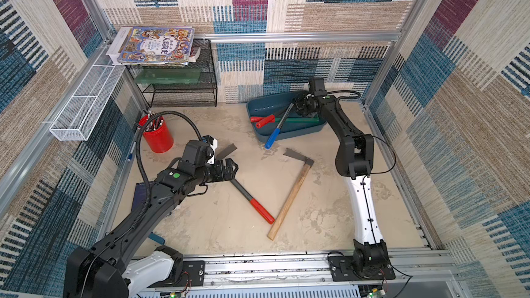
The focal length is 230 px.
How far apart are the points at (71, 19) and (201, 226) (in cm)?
82.9
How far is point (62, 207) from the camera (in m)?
0.715
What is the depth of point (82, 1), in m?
0.816
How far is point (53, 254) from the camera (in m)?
0.678
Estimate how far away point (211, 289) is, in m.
0.727
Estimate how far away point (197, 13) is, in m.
0.894
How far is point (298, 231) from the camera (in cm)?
83.2
